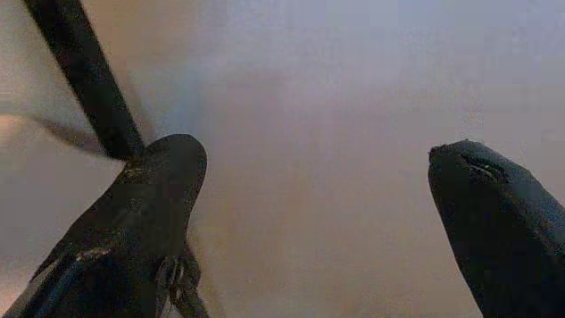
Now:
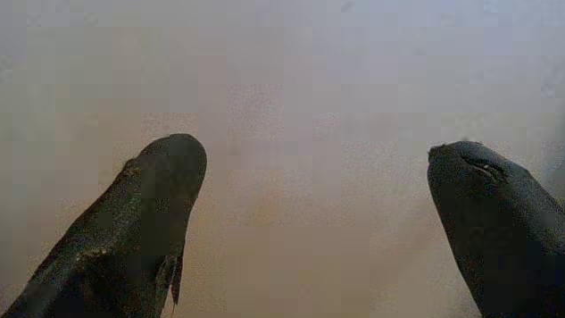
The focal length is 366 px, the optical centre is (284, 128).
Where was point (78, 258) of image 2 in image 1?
on the gripper
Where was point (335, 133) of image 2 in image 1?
out of view
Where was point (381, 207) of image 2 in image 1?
out of view
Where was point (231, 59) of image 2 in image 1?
out of view
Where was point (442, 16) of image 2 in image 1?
out of view
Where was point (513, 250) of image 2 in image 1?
on the gripper
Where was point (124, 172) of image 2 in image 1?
on the gripper
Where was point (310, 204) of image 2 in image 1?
[547, 185]
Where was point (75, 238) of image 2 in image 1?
on the gripper
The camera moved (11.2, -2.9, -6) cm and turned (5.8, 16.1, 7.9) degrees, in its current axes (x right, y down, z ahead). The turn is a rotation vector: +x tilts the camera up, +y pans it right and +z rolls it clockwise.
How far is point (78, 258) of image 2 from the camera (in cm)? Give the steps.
Match in image 1: it moves with the camera, so can't triangulate
Depth ≈ 5.7 cm
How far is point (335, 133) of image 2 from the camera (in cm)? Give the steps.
Match in image 1: out of view, so can't triangulate
Depth ≈ 37.2 cm
